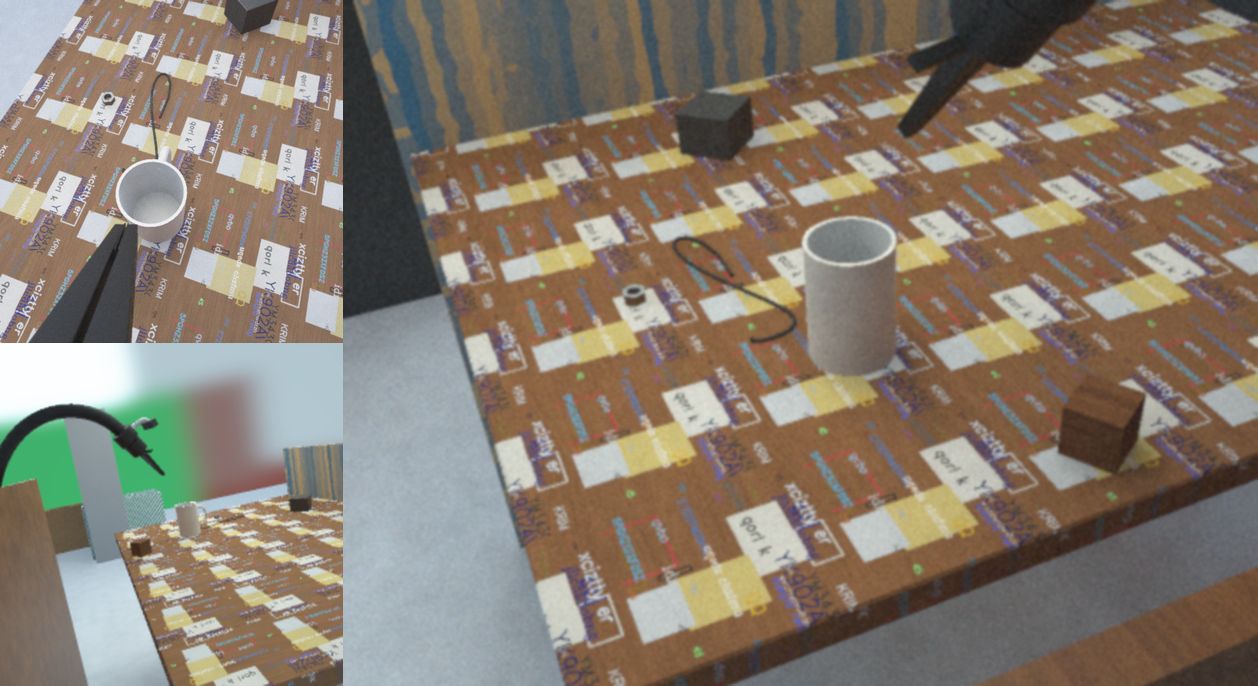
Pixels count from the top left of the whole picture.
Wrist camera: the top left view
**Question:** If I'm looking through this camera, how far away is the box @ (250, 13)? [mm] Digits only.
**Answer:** 468

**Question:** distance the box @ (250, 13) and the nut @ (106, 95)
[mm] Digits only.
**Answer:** 285

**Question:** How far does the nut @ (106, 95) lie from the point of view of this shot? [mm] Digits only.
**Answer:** 448

